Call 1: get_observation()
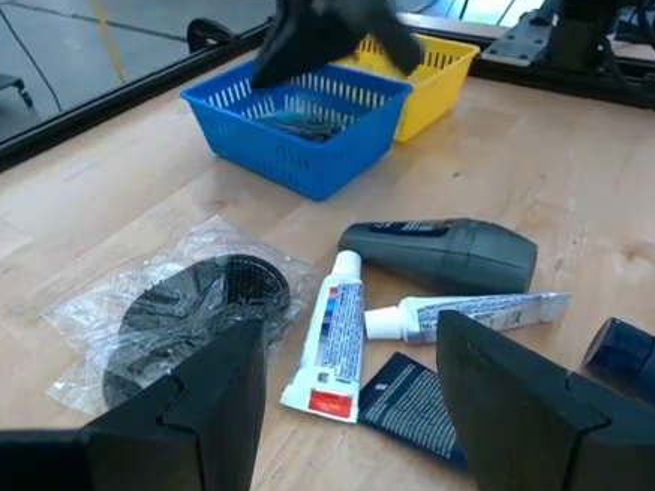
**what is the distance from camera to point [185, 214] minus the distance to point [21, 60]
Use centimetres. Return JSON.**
{"result_cm": -265.2}

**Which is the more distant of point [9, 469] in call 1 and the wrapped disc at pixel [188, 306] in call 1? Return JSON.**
{"result": "wrapped disc at pixel [188, 306] in call 1"}

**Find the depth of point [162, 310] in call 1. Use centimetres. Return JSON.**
{"result_cm": 26.7}

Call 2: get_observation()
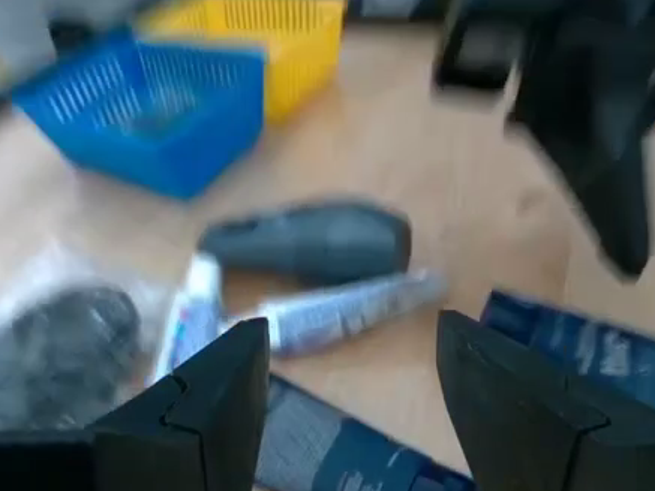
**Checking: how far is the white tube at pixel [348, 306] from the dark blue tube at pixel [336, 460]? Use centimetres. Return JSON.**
{"result_cm": 6.4}

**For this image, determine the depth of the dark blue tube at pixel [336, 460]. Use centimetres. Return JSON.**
{"result_cm": 17.3}

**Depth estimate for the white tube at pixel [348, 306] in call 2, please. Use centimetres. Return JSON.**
{"result_cm": 21.2}

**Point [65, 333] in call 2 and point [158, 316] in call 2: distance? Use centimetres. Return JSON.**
{"result_cm": 4.4}

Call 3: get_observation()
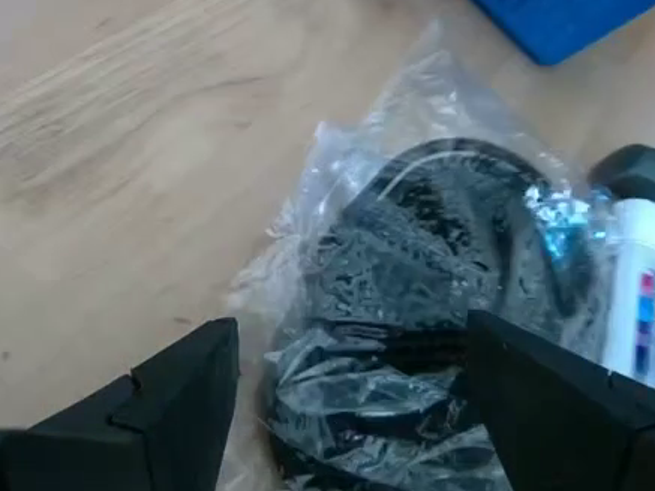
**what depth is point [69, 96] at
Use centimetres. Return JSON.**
{"result_cm": 13.2}

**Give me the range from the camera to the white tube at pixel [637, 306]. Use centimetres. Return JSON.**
{"result_cm": 15.9}

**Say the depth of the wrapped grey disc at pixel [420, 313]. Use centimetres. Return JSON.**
{"result_cm": 13.1}

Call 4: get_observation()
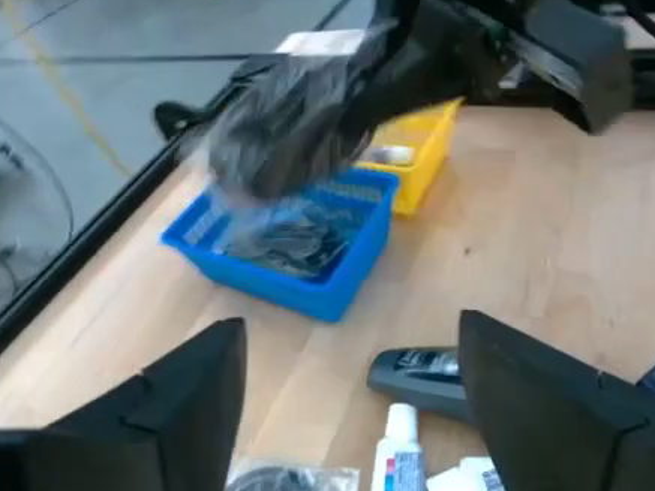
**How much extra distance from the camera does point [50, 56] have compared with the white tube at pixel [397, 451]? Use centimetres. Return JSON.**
{"result_cm": 351.0}

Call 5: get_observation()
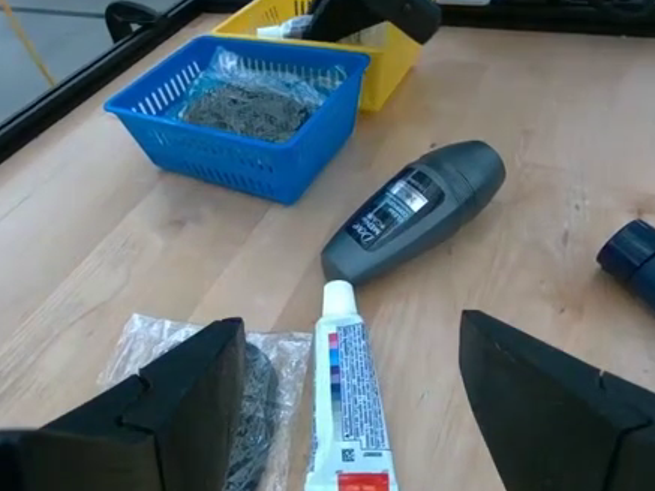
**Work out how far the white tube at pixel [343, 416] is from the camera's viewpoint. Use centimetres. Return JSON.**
{"result_cm": 21.3}

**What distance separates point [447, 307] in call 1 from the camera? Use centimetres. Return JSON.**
{"result_cm": 25.7}

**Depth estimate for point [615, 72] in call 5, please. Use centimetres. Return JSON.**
{"result_cm": 39.1}

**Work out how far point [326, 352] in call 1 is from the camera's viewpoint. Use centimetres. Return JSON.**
{"result_cm": 25.2}

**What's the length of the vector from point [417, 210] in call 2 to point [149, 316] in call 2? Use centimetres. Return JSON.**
{"result_cm": 16.0}

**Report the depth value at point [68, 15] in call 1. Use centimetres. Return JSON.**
{"result_cm": 372.6}

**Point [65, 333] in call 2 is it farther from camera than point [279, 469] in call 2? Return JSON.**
{"result": true}

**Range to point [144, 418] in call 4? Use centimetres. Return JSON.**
{"result_cm": 6.0}

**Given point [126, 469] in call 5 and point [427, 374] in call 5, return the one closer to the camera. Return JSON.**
{"result": "point [126, 469] in call 5"}

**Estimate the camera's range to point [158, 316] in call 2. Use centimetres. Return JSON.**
{"result_cm": 24.9}

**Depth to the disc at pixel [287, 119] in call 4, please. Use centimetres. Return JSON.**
{"result_cm": 23.3}

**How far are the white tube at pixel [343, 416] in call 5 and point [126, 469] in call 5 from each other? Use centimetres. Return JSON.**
{"result_cm": 17.2}

